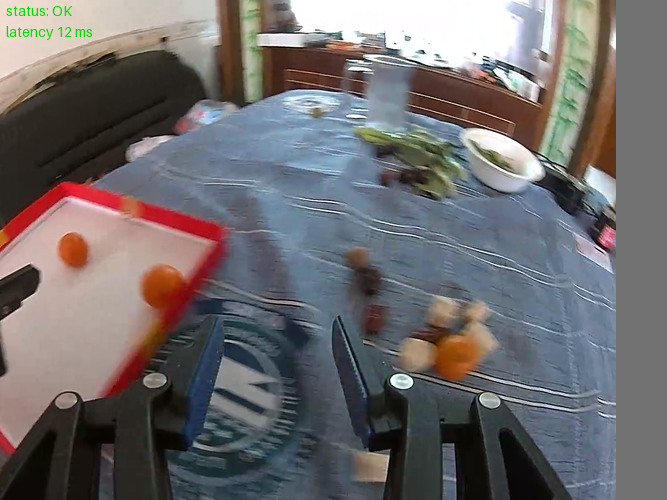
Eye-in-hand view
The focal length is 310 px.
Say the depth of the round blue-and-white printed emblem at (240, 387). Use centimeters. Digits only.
19.0
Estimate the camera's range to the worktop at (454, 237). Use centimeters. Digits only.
32.0
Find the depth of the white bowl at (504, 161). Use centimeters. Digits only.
42.5
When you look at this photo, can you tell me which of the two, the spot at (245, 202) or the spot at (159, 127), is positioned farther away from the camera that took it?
spot at (159, 127)
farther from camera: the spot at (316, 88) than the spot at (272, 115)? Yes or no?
Yes
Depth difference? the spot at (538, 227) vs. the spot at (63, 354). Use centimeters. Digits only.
18.2
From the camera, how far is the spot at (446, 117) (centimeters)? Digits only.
99.6
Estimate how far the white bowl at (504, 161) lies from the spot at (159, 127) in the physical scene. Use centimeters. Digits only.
115.0
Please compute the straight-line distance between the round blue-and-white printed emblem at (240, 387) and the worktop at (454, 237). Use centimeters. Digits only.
27.0
